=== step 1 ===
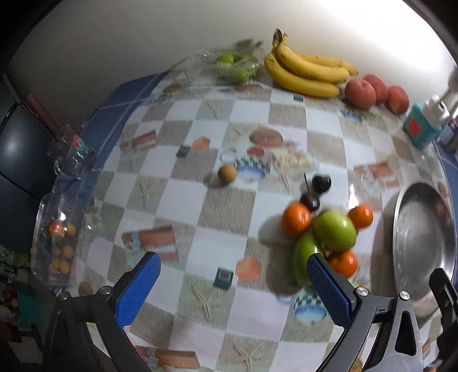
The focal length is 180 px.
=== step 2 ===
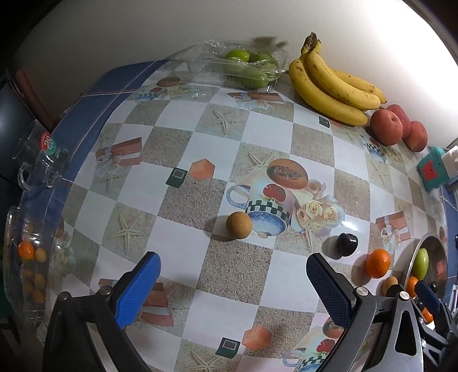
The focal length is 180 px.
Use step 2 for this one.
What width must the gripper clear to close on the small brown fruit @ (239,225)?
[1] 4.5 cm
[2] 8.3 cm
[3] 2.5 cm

3

